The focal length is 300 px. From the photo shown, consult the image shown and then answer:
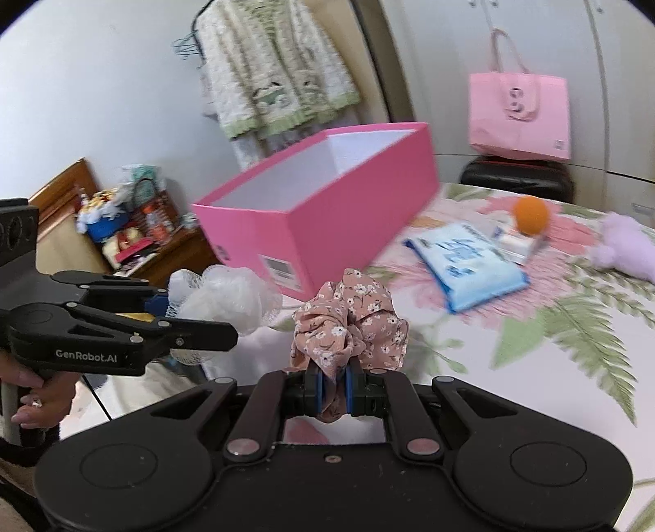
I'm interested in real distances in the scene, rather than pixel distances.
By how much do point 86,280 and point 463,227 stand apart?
0.36 m

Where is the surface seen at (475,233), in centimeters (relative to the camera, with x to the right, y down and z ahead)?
(15.2, -6.1, 29.7)

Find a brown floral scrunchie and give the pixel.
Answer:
(348, 323)

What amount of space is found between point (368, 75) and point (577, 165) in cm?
87.4

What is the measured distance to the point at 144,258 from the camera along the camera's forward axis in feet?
3.45

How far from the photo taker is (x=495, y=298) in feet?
0.81

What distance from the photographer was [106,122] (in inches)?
38.27

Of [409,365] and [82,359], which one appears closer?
[82,359]

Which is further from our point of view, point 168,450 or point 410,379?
point 410,379

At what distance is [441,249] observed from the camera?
29.2 centimetres

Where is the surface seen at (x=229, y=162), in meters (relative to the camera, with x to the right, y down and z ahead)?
(-0.567, -0.701, 1.501)

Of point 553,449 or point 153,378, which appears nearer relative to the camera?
point 553,449

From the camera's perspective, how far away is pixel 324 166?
51.5 centimetres

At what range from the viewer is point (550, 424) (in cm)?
5.4

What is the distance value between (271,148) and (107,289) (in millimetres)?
1079

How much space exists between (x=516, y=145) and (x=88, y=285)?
0.96m

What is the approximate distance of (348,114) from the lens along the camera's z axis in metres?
1.14

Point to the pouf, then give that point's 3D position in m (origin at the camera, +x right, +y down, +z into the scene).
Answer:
(223, 296), at (-0.067, 0.004, 0.180)

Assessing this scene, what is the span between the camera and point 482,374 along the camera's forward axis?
197mm
